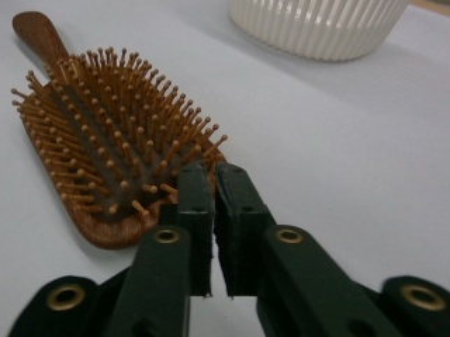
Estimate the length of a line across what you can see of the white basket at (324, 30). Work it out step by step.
Physical size ≈ 11.6 cm
Edge pixels: (243, 30), (390, 30)
Apparent size = 390 - 243 = 147 px
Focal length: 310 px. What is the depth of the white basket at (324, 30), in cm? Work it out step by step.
Distance = focal length · physical size / apparent size = 310 · 11.6 / 147 = 24.5 cm
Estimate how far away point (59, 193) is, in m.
0.140
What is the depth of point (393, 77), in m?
0.243
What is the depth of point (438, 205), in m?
0.165
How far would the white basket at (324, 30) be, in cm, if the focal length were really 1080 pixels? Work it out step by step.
Distance = focal length · physical size / apparent size = 1080 · 11.6 / 147 = 85.2 cm
